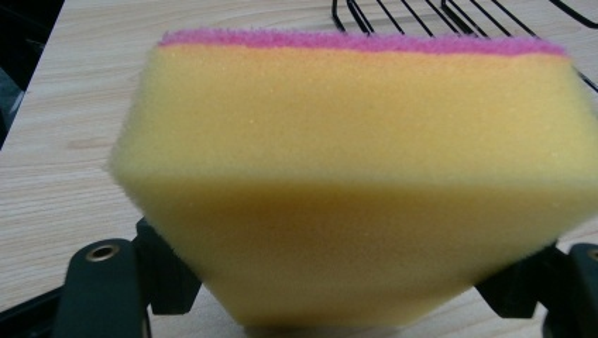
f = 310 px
> Need depth of pixel (246,19) from the camera.
10.2 inches
> Checking: how far is pixel (19,76) from my camera right now?
39.0 inches
> Guess how far pixel (303,61) is from the lens.
1.5 inches
> Pixel (278,133) further away than pixel (88,27)? Return a boolean.
False
> From the camera, how far is pixel (580,133)?
1.4 inches
> Please compute the straight-line distance between pixel (19,76) and pixel (580,133).
54.1 inches
> More than 20 inches between the camera and pixel (562,34)? Return a boolean.
False
